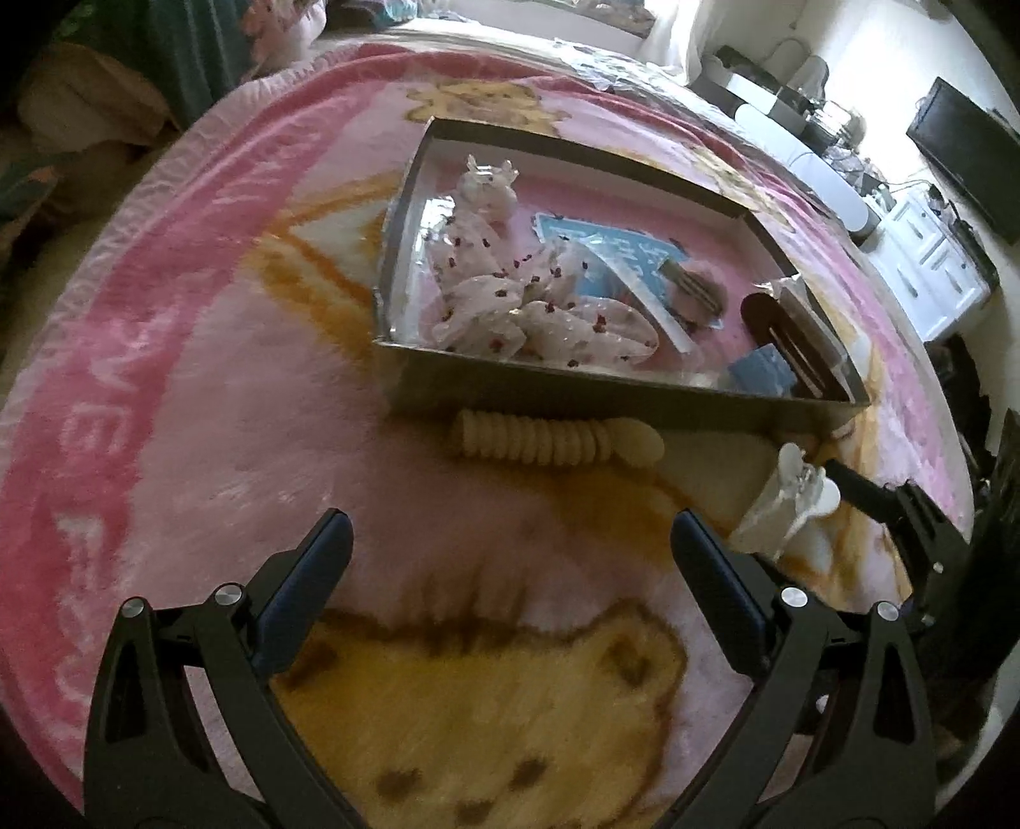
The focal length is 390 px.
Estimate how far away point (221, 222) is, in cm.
18.0
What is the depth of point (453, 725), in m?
0.091
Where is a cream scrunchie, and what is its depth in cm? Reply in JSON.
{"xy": [553, 441], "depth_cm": 14.2}
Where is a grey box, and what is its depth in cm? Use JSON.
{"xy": [574, 390], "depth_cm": 13.2}
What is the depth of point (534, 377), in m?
0.124
